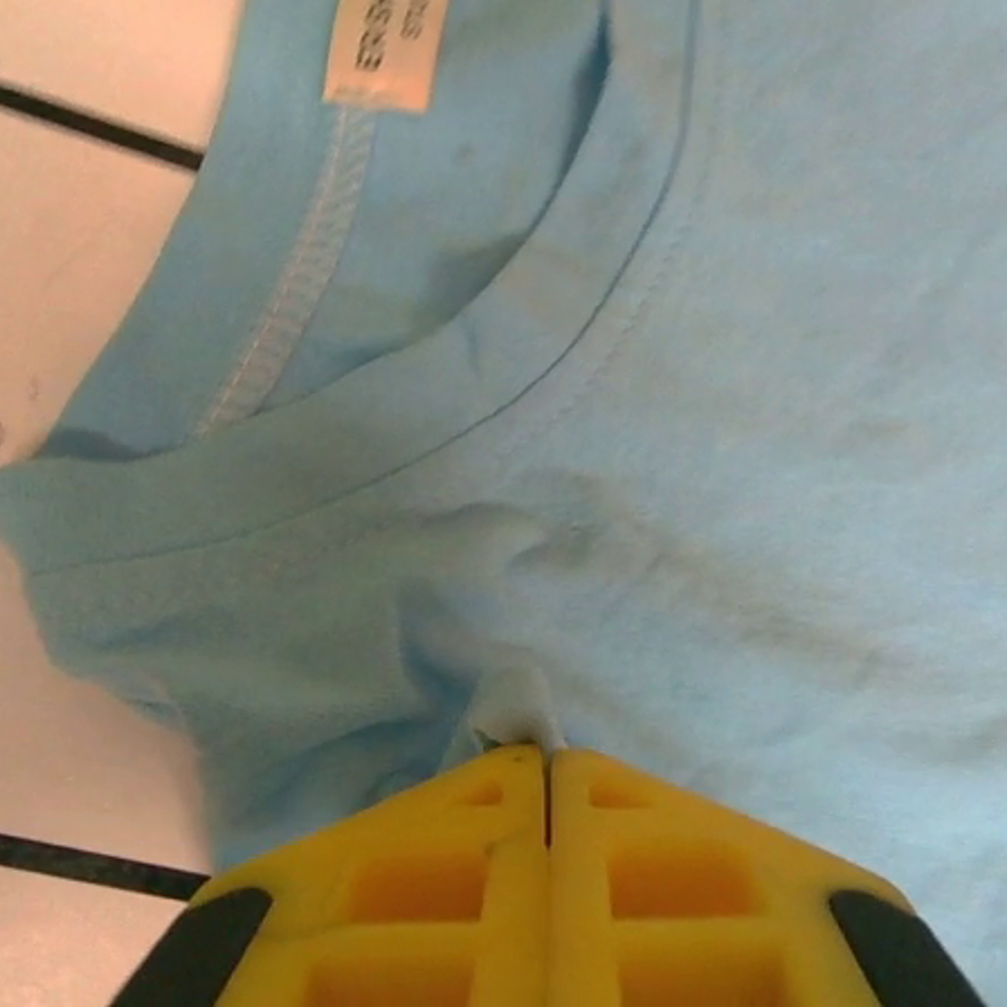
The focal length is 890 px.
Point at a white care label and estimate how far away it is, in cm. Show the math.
Position in the image: (389, 19)
Edges: (340, 4), (444, 24)
Apparent span = √((444 − 340)² + (24 − 4)²) = 106 px
True span ≈ 1.7 cm
Depth = focal length × true span ÷ apparent span = 890 × 1.7 ÷ 106 = 14.3 cm
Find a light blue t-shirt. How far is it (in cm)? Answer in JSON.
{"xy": [736, 401], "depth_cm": 14.7}
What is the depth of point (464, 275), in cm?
14.0
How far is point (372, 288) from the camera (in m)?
0.136
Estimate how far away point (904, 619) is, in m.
0.149
